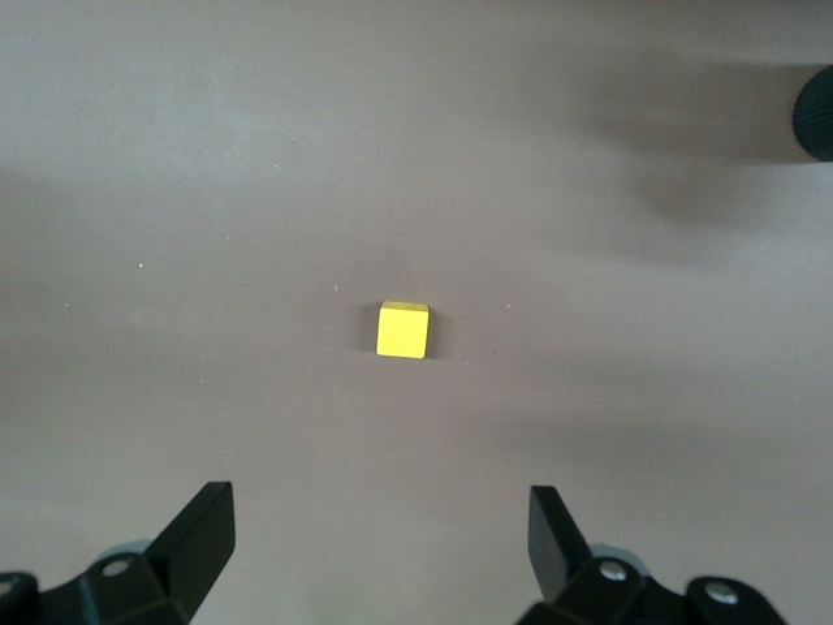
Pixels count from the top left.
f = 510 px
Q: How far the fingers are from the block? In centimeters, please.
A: 36 cm
